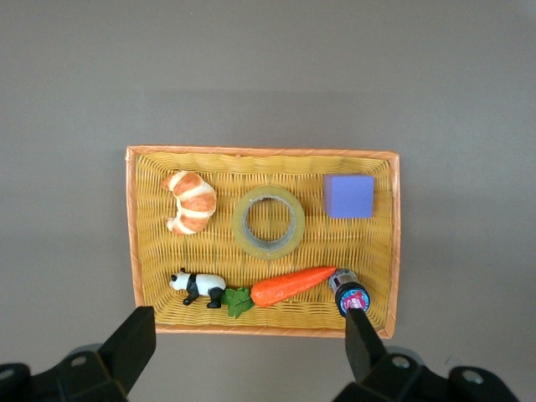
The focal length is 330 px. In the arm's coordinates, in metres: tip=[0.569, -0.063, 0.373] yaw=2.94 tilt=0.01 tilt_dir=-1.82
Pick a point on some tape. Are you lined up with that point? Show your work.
Tape: at (261, 249)
Spot straight below the gripper: (264, 223)
Offset right in the image ≈ -0.005 m
Offset up in the image ≈ -0.033 m
Image right, in the arm's axes = (cos(yaw), sin(yaw)) = (cos(2.94), sin(2.94)) = (-0.980, 0.200)
Image up, in the arm's axes = (-sin(yaw), cos(yaw)) = (-0.200, -0.980)
Move = offset right × image right + offset up × image up = -0.005 × (-0.980, 0.200) + (-0.033) × (-0.200, -0.980) = (0.011, 0.031) m
Goal = tip + move = (0.569, -0.063) + (0.011, 0.031) = (0.580, -0.032) m
Length of the move = √(0.011² + 0.031²) = 0.033 m
Lined up (within 0.02 m)? 0.033 ≥ 0.02, so no
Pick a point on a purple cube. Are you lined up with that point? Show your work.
Purple cube: at (348, 193)
Spot straight below the gripper: (264, 223)
Offset right in the image ≈ 0.123 m
Offset up in the image ≈ 0.052 m
Image right, in the arm's axes = (cos(yaw), sin(yaw)) = (cos(2.94), sin(2.94)) = (-0.980, 0.200)
Image up, in the arm's axes = (-sin(yaw), cos(yaw)) = (-0.200, -0.980)
Move = offset right × image right + offset up × image up = 0.123 × (-0.980, 0.200) + 0.052 × (-0.200, -0.980) = (-0.131, -0.026) m
Goal = tip + move = (0.569, -0.063) + (-0.131, -0.026) = (0.438, -0.089) m
Length of the move = √((-0.131)² + (-0.026)²) = 0.134 m
Lined up (within 0.02 m)? 0.134 ≥ 0.02, so no
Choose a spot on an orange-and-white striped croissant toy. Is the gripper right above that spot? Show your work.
Orange-and-white striped croissant toy: at (194, 194)
Spot straight below the gripper: (264, 223)
Offset right in the image ≈ -0.103 m
Offset up in the image ≈ 0.053 m
Image right, in the arm's axes = (cos(yaw), sin(yaw)) = (cos(2.94), sin(2.94)) = (-0.980, 0.200)
Image up, in the arm's axes = (-sin(yaw), cos(yaw)) = (-0.200, -0.980)
Move = offset right × image right + offset up × image up = -0.103 × (-0.980, 0.200) + 0.053 × (-0.200, -0.980) = (0.090, -0.073) m
Goal = tip + move = (0.569, -0.063) + (0.090, -0.073) = (0.659, -0.136) m
Length of the move = √(0.090² + (-0.073)²) = 0.116 m
Lined up (within 0.02 m)? 0.116 ≥ 0.02, so no
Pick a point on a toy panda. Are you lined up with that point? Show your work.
Toy panda: at (196, 284)
Spot straight below the gripper: (264, 223)
Offset right in the image ≈ -0.111 m
Offset up in the image ≈ -0.091 m
Image right, in the arm's axes = (cos(yaw), sin(yaw)) = (cos(2.94), sin(2.94)) = (-0.980, 0.200)
Image up, in the arm's axes = (-sin(yaw), cos(yaw)) = (-0.200, -0.980)
Move = offset right × image right + offset up × image up = -0.111 × (-0.980, 0.200) + (-0.091) × (-0.200, -0.980) = (0.127, 0.067) m
Goal = tip + move = (0.569, -0.063) + (0.127, 0.067) = (0.696, 0.004) m
Length of the move = √(0.127² + 0.067²) = 0.144 m
Lined up (within 0.02 m)? 0.144 ≥ 0.02, so no
